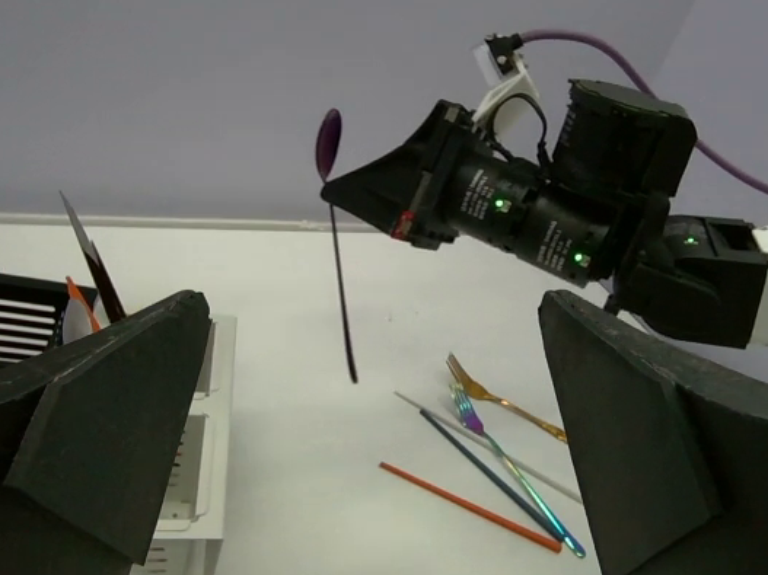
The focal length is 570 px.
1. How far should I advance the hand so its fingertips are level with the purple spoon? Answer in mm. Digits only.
246
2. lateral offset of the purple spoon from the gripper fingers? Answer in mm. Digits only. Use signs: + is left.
42
